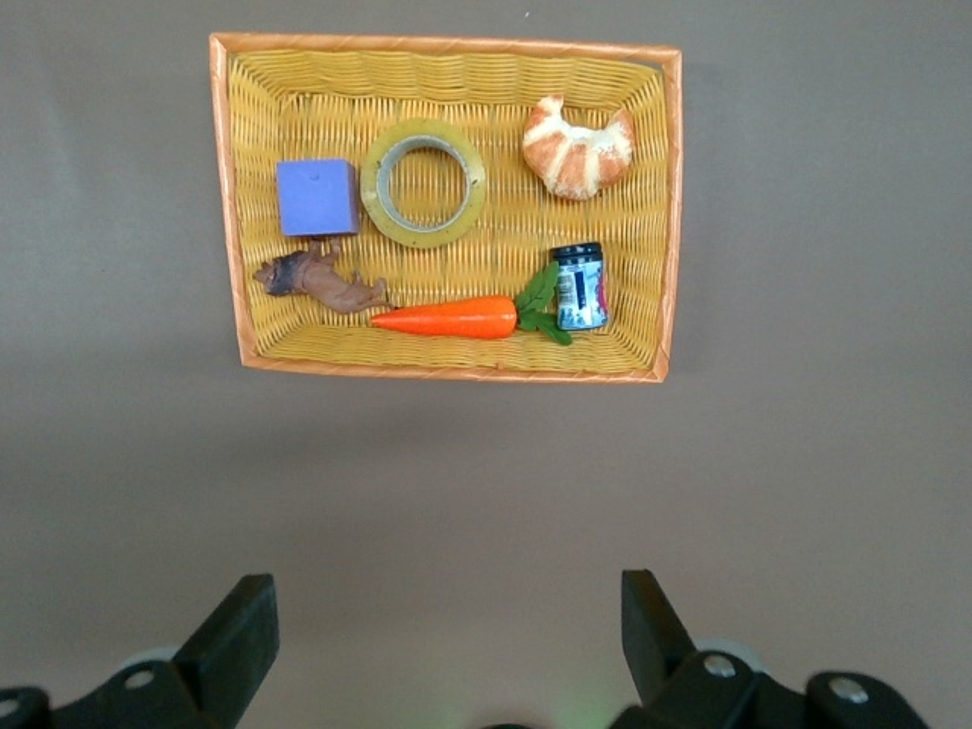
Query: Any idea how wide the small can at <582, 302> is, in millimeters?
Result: About 42 millimeters, judging by the image.
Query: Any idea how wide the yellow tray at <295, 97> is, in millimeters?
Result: About 394 millimeters, judging by the image.
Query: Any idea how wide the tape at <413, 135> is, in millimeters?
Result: About 108 millimeters, judging by the image.
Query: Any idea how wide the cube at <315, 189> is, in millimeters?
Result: About 65 millimeters, judging by the image.
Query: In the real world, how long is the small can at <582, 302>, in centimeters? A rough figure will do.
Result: around 8 centimeters
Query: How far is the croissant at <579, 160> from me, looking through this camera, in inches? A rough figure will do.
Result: I'd estimate 20 inches.
